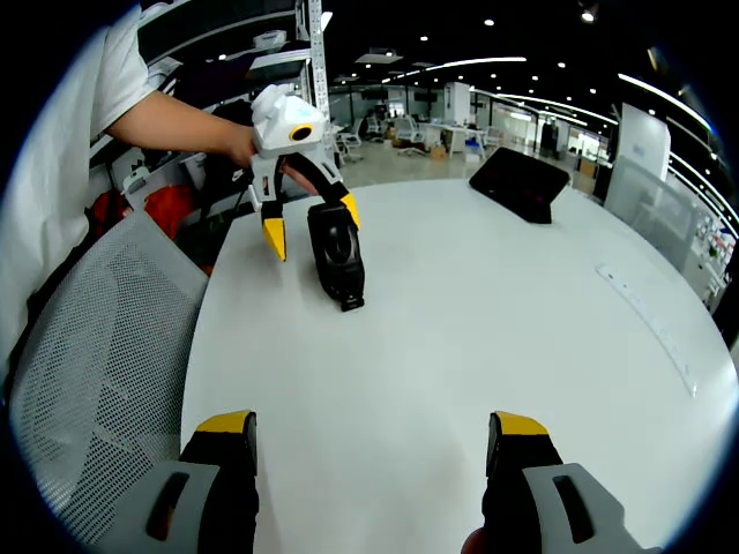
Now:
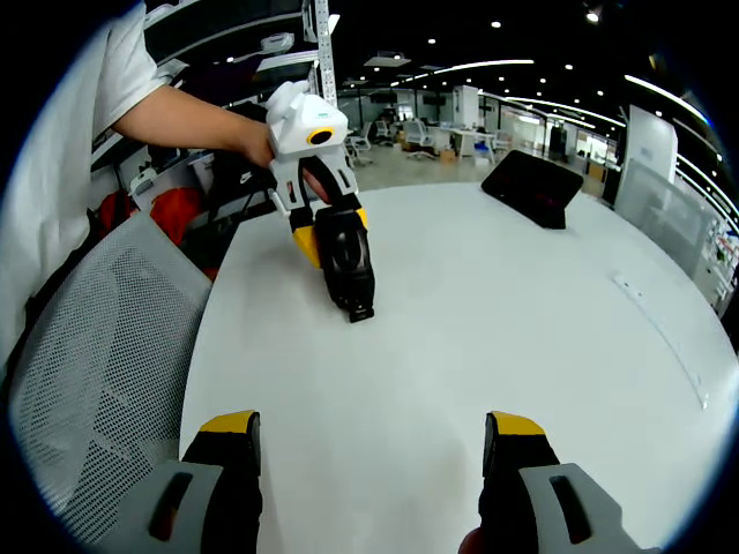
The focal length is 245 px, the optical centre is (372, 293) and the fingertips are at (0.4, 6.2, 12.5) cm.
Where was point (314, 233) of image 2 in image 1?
[308, 228]
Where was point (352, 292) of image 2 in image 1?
[343, 283]
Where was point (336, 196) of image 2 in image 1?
[326, 192]
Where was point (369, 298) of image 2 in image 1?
[360, 289]
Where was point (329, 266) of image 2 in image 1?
[322, 258]
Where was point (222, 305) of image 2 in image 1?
[218, 300]
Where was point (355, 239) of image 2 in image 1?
[345, 233]
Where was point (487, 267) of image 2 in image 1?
[475, 260]
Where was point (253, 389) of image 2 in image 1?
[250, 384]
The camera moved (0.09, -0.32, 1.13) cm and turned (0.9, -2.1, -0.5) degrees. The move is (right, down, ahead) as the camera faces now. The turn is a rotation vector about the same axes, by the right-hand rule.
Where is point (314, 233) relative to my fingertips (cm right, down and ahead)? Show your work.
In image 1: (308, 228)
Lens distortion: small
Without the rotation = (308, 228) rotated by (-0.9, 2.1, 0.5) degrees = (318, 232)
Parallax in x = 318 - 314 = 4 px, too small to triangulate
Depth by eye ≈ 24.6 cm
Right of the camera ≈ -6.1 cm
Down from the camera ≈ -6.3 cm
From the fingertips = (right, down, depth) - fingertips = (-6.1, -6.3, 24.6) - (0.4, 6.2, 12.5) = (-6.5, -12.5, 12.1) cm
Between the fingers? no
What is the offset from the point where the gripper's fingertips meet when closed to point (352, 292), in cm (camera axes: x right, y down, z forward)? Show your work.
In image 1: (343, 283)
Lens distortion: small
Without the rotation = (343, 283) rotated by (-0.9, 2.1, 0.5) degrees = (352, 287)
Parallax in y = 287 - 292 = -5 px, too small to triangulate
Depth by eye ≈ 22.7 cm
Right of the camera = (x - centre x) × depth / focal length = (352 - 372) × 22.7 / 245 = -1.9 cm
Down from the camera = (y - centre y) × depth / focal length = (292 - 293) × 22.7 / 245 = -0.1 cm
From the fingertips = (right, down, depth) - fingertips = (-1.9, -0.1, 22.7) - (0.4, 6.2, 12.5) = (-2.3, -6.3, 10.2) cm
Between the fingers? no
